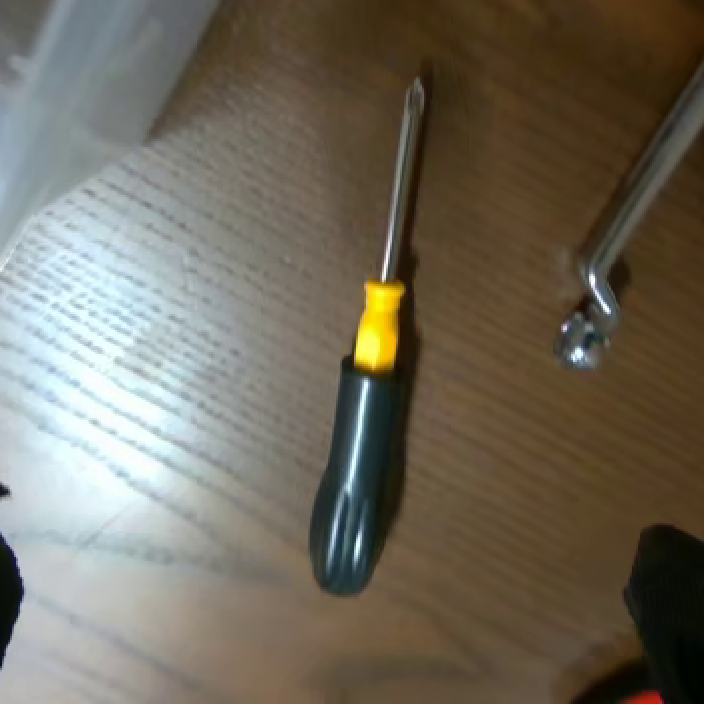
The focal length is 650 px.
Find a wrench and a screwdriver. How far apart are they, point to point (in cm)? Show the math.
Wrench: at (591, 325), depth ~ 17.7 cm
Screwdriver: at (349, 524), depth ~ 18.9 cm
Difference in the image plane ~ 8.8 cm
Depth difference = 18.9 - 17.7 = 1.2 cm
Straight-line distance = sqrt(difference in the image plane**2 + depth difference**2) = sqrt(8.8**2 + 1.2**2) = 8.9 cm
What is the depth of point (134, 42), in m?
0.161
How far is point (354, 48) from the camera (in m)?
0.159
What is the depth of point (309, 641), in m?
0.232
